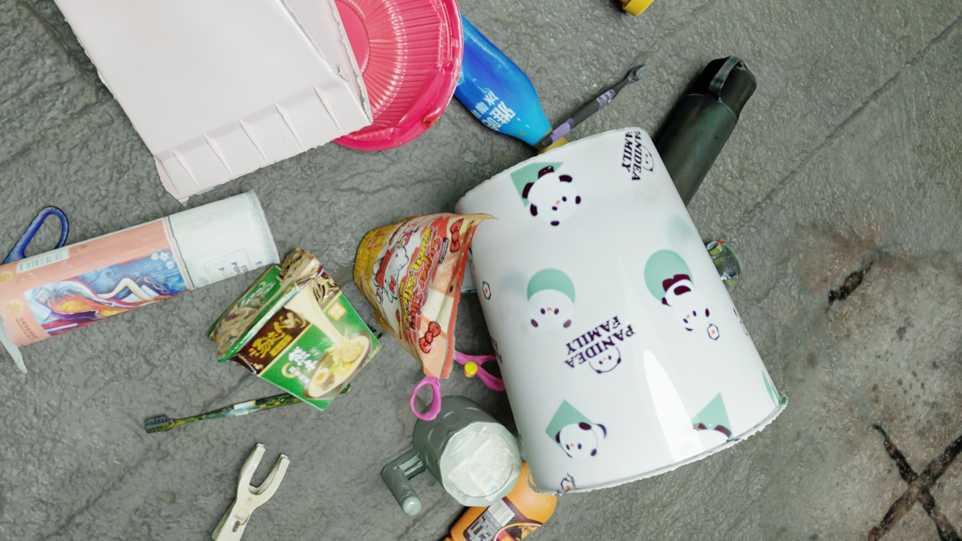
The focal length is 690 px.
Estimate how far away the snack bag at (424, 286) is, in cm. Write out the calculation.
Edges: (476, 213), (428, 376)
Real size parallel to the image plane ≈ 14.5 cm
Size in the image = √((476 − 428)² + (376 − 213)²) = 170 px
Depth = focal length × real size / size in the image = 690 × 14.5 / 170 = 58.9 cm
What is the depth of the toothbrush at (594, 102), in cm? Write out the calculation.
Edges: (539, 148), (647, 65)
Real size parallel to the image plane ≈ 14.1 cm
Size in the image = √((647 − 539)² + (148 − 65)²) = 136 px
Depth = focal length × real size / size in the image = 690 × 14.1 / 136 = 71.5 cm
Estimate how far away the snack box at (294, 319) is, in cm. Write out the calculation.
Edges: (319, 261), (219, 361)
Real size parallel to the image plane ≈ 12.6 cm
Size in the image = √((319 − 219)² + (361 − 261)²) = 141 px
Depth = focal length × real size / size in the image = 690 × 12.6 / 141 = 61.7 cm
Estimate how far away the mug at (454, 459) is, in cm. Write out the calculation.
Edges: (489, 414), (406, 515)
Real size parallel to the image plane ≈ 12.4 cm
Size in the image = √((489 − 406)² + (515 − 414)²) = 131 px
Depth = focal length × real size / size in the image = 690 × 12.4 / 131 = 65.3 cm
